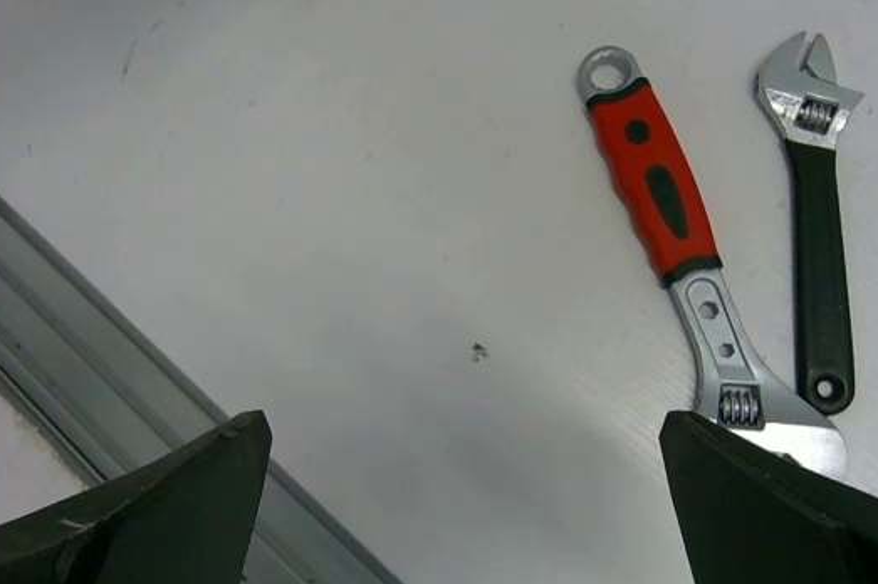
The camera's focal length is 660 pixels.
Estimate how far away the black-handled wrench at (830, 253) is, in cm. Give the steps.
True span ≈ 18.8 cm
Edges: (801, 32), (850, 401)
Apparent span = √((850 - 801)² + (401 - 32)²) = 372 px
Depth = focal length × true span / apparent span = 660 × 18.8 / 372 = 33.4 cm
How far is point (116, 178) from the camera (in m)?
0.407
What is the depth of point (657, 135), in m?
0.332
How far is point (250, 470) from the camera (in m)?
0.138
